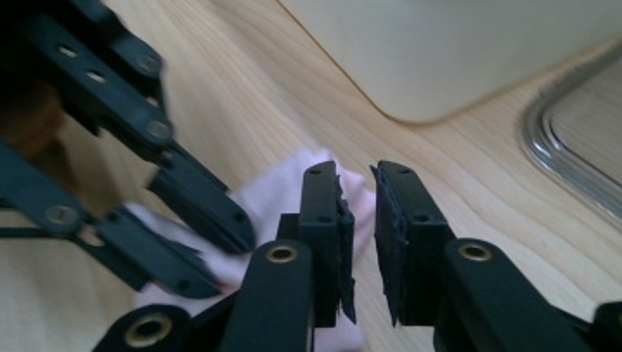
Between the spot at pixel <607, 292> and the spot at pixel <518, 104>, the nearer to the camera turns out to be the spot at pixel <607, 292>.
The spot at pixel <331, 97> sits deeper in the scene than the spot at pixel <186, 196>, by 3.4 in.
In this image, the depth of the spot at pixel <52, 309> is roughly 5.8 in.
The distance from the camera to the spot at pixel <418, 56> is 5.9 in.
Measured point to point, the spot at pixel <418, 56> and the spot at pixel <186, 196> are 4.1 in apart.
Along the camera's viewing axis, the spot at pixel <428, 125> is 7.5 in out.
